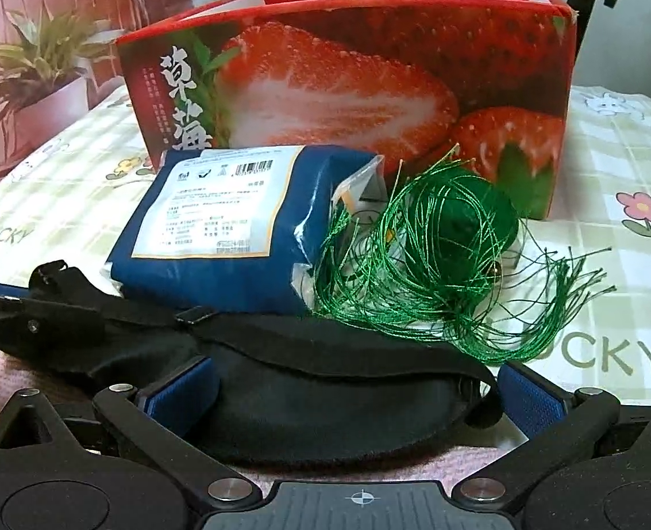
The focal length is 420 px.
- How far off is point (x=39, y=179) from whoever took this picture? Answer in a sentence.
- It's about 41.7 cm away.
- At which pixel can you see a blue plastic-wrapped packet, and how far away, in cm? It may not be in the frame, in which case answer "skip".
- (x=240, y=217), 21.4 cm
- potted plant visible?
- yes
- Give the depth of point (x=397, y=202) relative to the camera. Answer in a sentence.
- It's roughly 20.6 cm from the lens.
